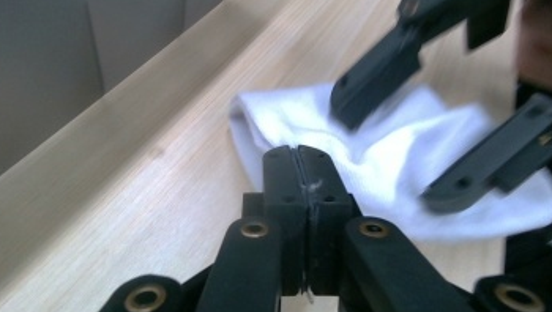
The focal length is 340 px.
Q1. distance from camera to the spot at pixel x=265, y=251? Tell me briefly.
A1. The camera is separated from the spot at pixel x=265, y=251 by 0.062 meters.

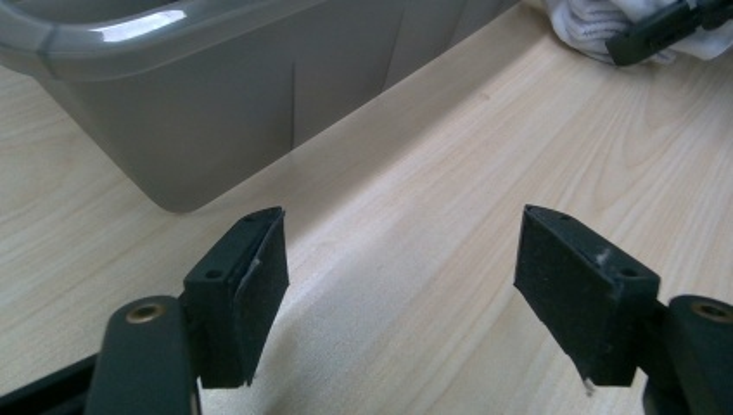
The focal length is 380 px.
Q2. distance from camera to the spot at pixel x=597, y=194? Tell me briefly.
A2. The camera is separated from the spot at pixel x=597, y=194 by 0.182 meters.

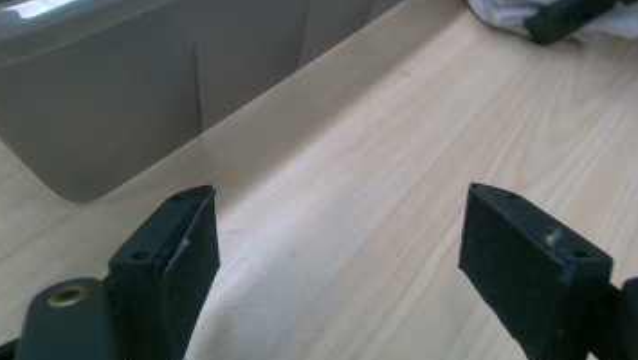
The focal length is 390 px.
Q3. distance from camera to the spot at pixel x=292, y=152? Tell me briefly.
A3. The camera is separated from the spot at pixel x=292, y=152 by 0.170 meters.

